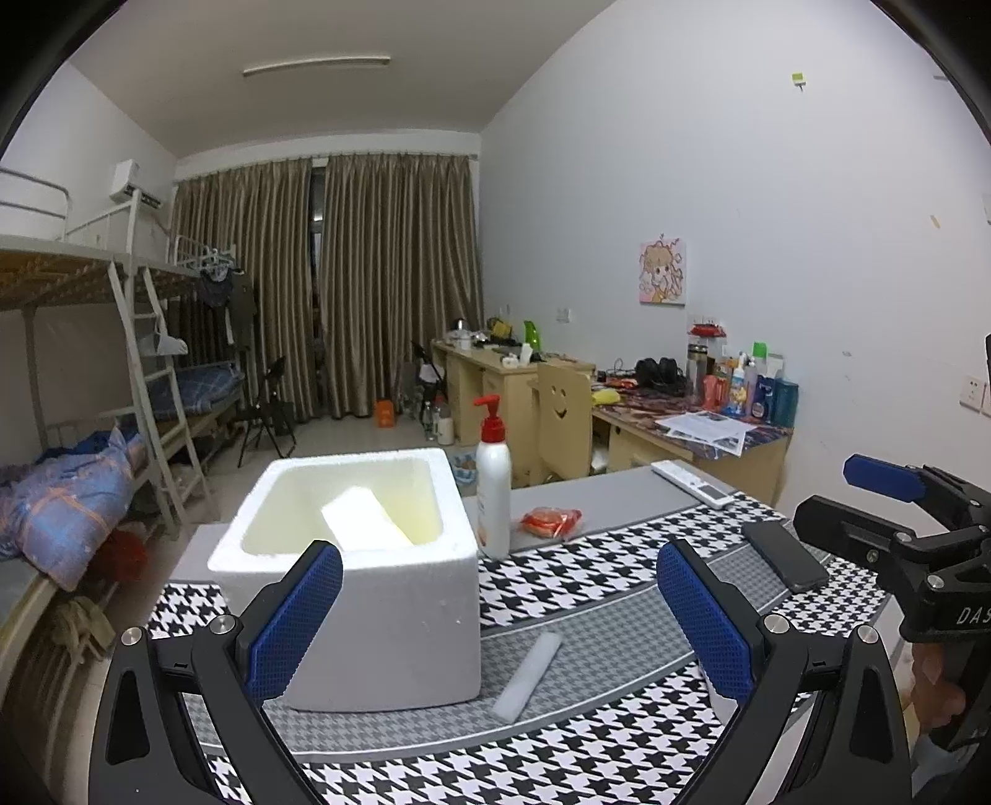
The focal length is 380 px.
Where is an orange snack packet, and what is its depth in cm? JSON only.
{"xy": [550, 522], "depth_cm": 49.7}
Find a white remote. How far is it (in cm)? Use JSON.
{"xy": [694, 483], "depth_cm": 60.1}
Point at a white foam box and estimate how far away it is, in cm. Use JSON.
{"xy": [366, 558], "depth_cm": 19.9}
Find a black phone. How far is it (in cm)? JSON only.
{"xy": [784, 555], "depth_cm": 38.9}
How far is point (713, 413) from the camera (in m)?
1.10
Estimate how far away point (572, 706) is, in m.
0.25
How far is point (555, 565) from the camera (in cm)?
44.2
